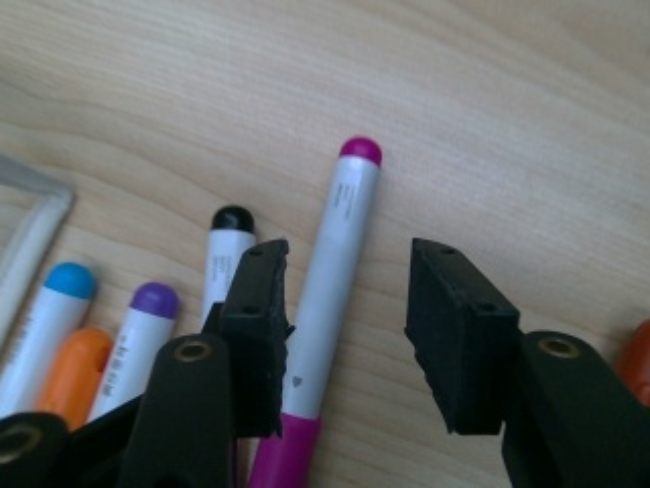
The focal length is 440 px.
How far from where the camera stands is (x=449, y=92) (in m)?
0.161

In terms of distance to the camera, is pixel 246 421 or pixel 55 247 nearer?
pixel 246 421

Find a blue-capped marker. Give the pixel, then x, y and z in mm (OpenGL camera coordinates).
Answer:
(49, 314), at (-86, -22, -135)

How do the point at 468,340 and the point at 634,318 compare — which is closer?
the point at 468,340

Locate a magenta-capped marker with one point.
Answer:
(328, 295)

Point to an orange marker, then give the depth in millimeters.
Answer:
(72, 371), 131 millimeters

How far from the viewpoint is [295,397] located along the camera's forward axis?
0.415 ft

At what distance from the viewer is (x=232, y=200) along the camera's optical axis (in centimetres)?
15.5

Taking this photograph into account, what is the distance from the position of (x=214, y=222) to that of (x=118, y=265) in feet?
0.133

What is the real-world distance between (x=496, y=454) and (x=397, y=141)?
107mm

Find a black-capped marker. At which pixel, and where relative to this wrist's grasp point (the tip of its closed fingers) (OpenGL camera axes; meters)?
(228, 249), offset (-0.035, 0.005, -0.024)

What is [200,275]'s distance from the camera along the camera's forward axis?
0.493ft

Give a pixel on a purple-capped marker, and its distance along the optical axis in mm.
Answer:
(145, 332), 132 mm

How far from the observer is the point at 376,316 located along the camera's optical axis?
14.6cm

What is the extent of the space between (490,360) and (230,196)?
0.108 meters

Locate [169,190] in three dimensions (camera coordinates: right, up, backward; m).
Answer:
(-0.056, 0.019, -0.156)

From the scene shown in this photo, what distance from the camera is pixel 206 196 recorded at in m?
0.156

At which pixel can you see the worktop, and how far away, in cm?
(539, 133), 15.7 cm

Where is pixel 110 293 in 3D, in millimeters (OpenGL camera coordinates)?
(-74, -17, -150)

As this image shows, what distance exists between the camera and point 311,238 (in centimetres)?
15.2

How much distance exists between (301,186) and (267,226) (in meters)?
0.019

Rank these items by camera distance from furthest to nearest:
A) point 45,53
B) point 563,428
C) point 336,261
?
point 45,53 → point 336,261 → point 563,428

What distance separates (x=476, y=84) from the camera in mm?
162
